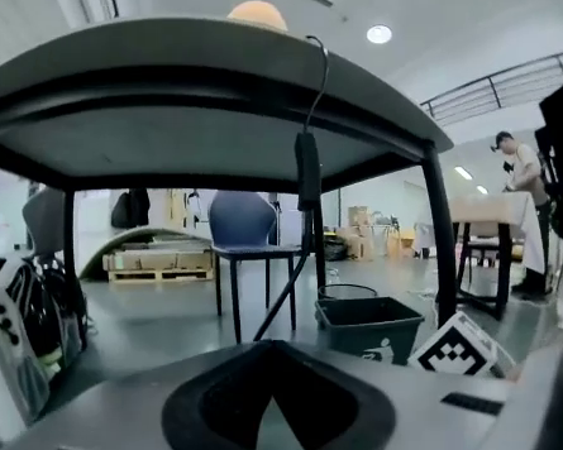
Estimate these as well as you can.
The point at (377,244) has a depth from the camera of 405.8 centimeters.
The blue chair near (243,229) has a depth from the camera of 116.7 centimeters.
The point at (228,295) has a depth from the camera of 142.3 centimeters.
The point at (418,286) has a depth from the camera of 165.4 centimeters.
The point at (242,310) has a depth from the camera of 114.2 centimeters.
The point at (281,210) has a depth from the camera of 410.2 centimeters.
